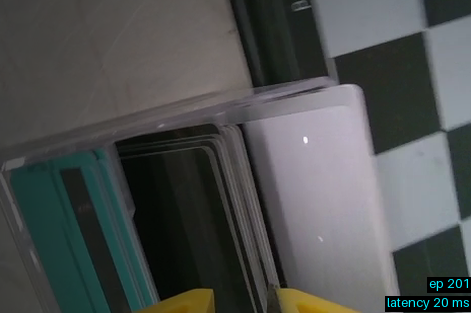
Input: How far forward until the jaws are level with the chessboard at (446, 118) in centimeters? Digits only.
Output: 7.8
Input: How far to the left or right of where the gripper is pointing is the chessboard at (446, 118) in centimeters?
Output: right 7.9
